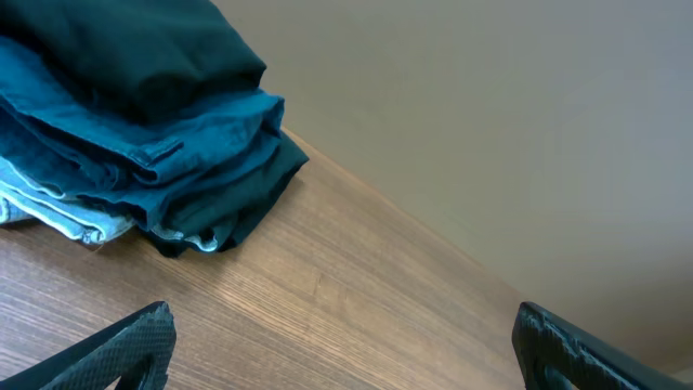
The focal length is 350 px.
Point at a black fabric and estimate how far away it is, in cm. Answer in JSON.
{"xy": [141, 54], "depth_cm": 21.8}
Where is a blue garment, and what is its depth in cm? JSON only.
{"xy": [128, 166], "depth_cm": 21.5}
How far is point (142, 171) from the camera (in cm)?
21.6
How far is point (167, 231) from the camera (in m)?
0.248
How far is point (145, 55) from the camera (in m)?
0.221
